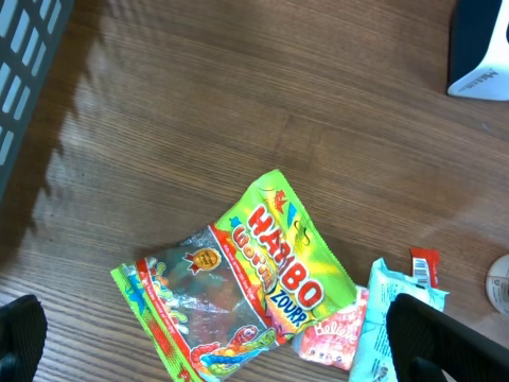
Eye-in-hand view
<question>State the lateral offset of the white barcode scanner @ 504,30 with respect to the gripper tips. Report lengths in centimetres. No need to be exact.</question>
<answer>25 right</answer>
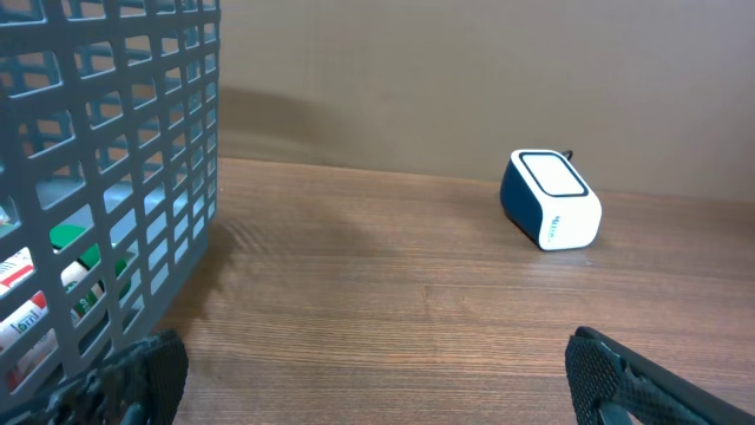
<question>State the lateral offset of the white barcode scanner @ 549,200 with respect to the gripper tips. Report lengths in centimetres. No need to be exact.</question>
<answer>20 right</answer>
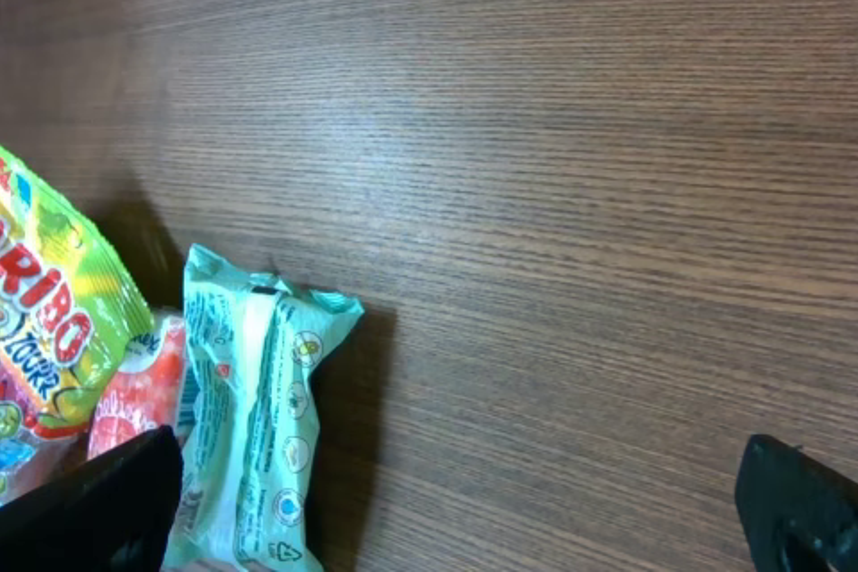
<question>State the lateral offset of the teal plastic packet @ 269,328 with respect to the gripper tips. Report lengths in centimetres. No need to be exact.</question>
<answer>7 left</answer>
